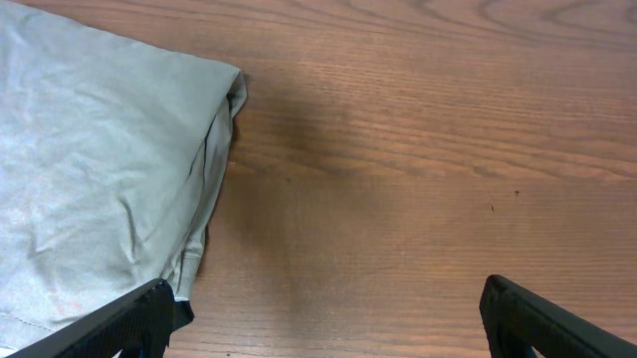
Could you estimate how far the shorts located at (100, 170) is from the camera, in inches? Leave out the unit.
9.4

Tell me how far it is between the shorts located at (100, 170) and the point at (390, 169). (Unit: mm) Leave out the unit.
265

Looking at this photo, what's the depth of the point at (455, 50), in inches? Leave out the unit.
16.4

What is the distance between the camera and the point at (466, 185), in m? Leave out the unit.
0.356

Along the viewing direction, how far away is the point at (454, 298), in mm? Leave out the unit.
315

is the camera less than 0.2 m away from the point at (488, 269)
No.

